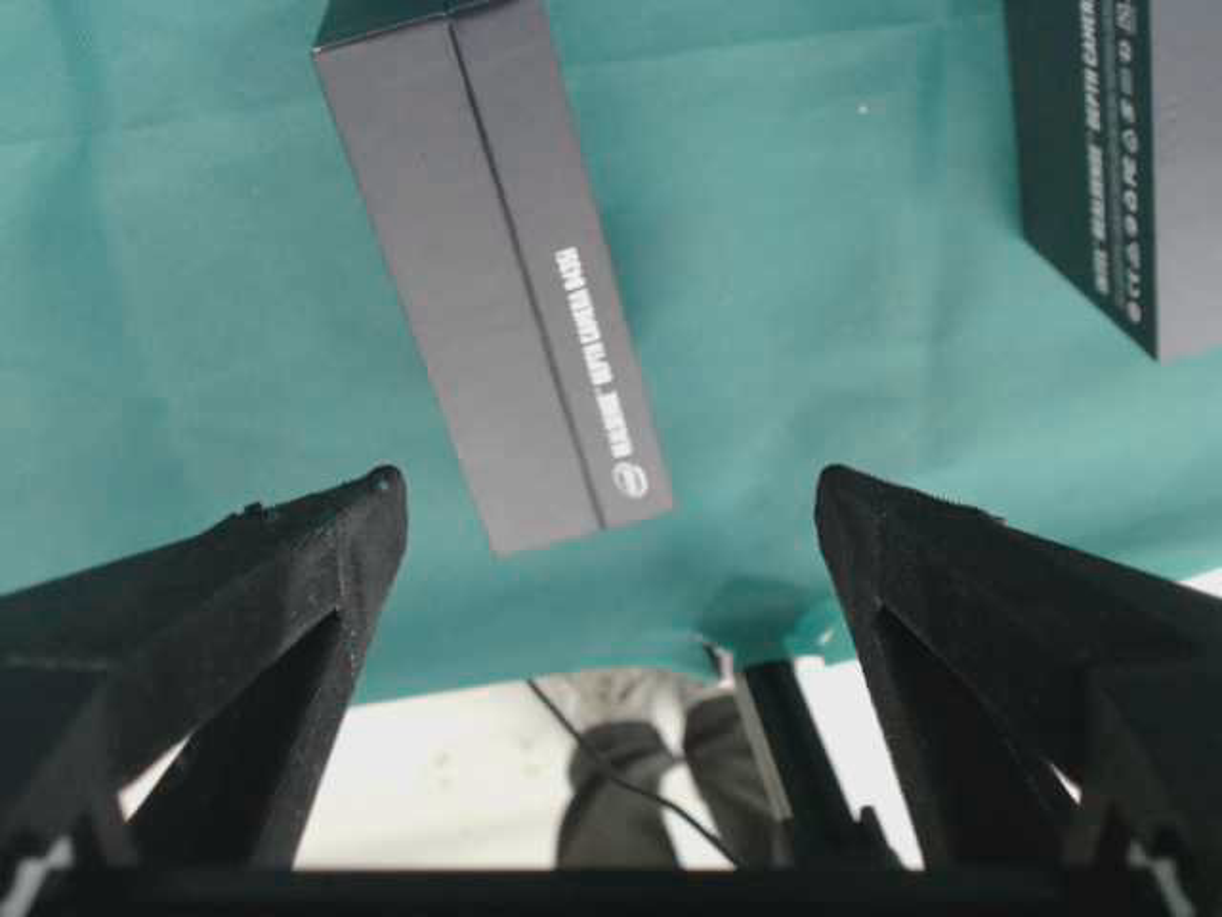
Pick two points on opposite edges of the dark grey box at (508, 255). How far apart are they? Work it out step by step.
True size: about 5.1 cm
Edges: (396, 285), (603, 231)
Size in the image = sqrt((603 - 396)^2 + (285 - 231)^2) = 214 px
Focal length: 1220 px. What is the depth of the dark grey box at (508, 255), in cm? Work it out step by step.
Distance = focal length * true size / size in the image = 1220 * 5.1 / 214 = 29.1 cm
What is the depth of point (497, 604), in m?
0.464
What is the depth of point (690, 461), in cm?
44.4
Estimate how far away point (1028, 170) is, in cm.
38.9
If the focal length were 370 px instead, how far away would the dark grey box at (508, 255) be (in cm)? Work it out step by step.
Distance = focal length * true size / size in the image = 370 * 5.1 / 214 = 8.8 cm
